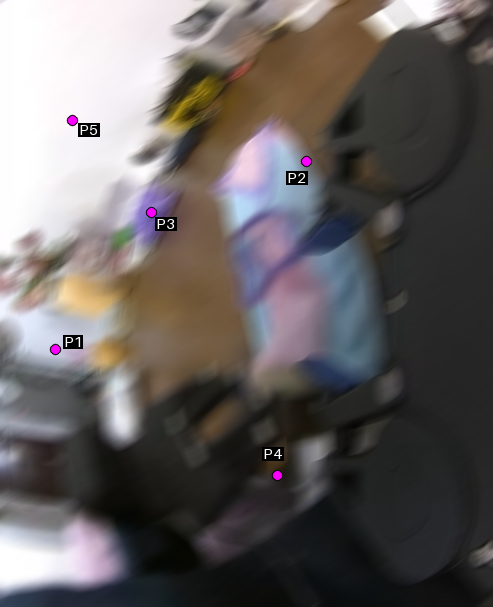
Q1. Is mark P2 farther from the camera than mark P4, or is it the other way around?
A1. Mark P4

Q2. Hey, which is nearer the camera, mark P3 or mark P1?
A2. Mark P3

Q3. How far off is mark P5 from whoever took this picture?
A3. 23.4 inches

